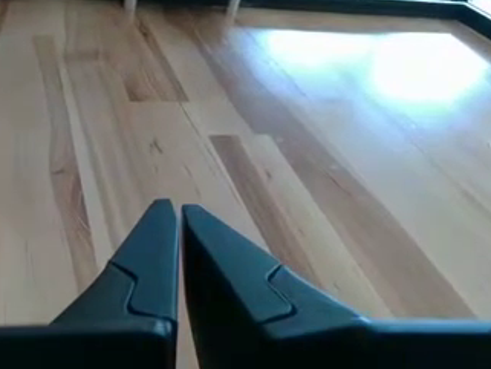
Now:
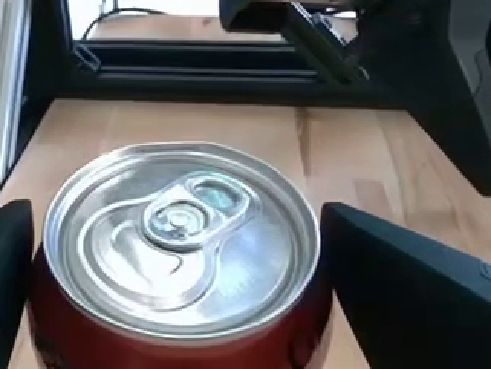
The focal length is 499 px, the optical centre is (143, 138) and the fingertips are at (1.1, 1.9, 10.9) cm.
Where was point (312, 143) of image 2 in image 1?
[8, 15]
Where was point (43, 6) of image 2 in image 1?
out of view
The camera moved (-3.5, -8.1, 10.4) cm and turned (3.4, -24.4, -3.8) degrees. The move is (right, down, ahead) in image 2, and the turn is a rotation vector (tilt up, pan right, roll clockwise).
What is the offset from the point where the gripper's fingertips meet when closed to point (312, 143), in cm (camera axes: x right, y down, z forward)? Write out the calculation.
In image 1: (8, 15)
Lens distortion: small
Corrected for the turn = (8, 15) rotated by (-3.4, 24.4, 3.8) degrees = (232, 47)
Parallax in y = 47 - 143 = -96 px
Pixels from centre = 47 - 138 = -91 px
Depth = (focal length × move down - pixels from centre × move ahead) / parallax = (499 × (-8.1) - (-91) × 10.4) / (-96) = (-4041.9 - (-946.4)) / (-96) = -3095.5 / (-96) = 32.2 cm
Right of the camera = (x - centre x) × depth / focal length = (312 - 143) × 32.2 / 499 = 10.9 cm
Down from the camera = (y - centre y) × depth / focal length = (143 - 138) × 32.2 / 499 = 0.3 cm
Offset = (right, down, depth) - fingertips = (10.9, 0.3, 32.2) - (1.1, 1.9, 10.9) = (9.8, -1.6, 21.3) cm
Between the fingers? no
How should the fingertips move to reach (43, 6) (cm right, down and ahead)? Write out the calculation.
In image 1: out of view, so can't triangulate
Depth ≈ 34.2 cm
Right of the camera = (x - centre x) × depth / focal length = (43 - 143) × 34.2 / 499 = -6.9 cm
Down from the camera = (y - centre y) × depth / focal length = (6 - 138) × 34.2 / 499 = -9.0 cm
Offset = (right, down, depth) - fingertips = (-6.9, -9.0, 34.2) - (1.1, 1.9, 10.9) = (-8.0, -10.9, 23.3) cm
Between the fingers? no
